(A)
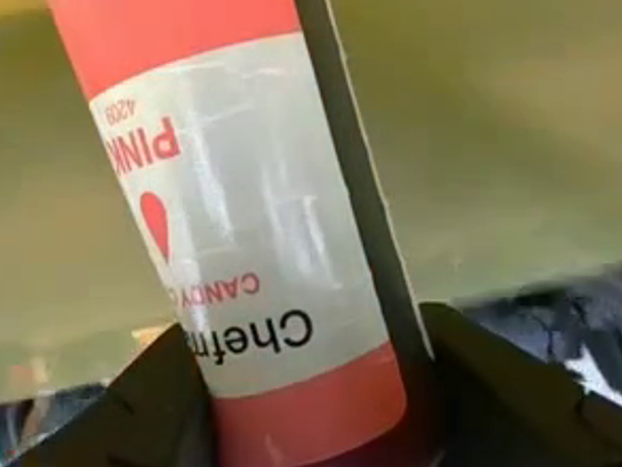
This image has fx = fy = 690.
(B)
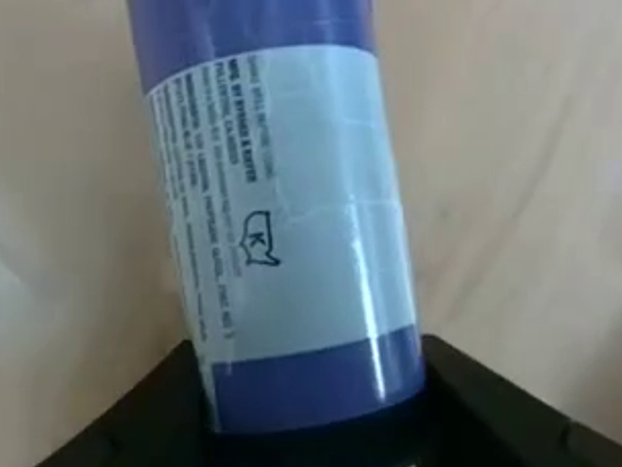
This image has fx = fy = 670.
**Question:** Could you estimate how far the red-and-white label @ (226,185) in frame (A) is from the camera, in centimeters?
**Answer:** 7.1 centimetres, roughly.

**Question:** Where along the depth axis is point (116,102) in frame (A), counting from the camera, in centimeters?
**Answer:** Around 7.1 centimetres.

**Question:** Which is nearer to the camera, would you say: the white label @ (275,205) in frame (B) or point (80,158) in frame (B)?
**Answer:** That's the white label @ (275,205) in frame (B).

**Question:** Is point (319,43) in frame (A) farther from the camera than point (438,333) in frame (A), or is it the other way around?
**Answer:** I'd go with point (438,333) in frame (A).

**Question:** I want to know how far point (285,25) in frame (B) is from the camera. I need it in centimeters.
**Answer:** Looks like 8.2 centimetres.

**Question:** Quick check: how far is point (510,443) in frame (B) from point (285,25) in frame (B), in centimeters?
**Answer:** About 5.4 centimetres, straight-line.

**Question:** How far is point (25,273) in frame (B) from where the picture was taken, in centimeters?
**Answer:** 11.6 centimetres or so.

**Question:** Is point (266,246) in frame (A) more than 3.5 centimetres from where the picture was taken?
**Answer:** yep

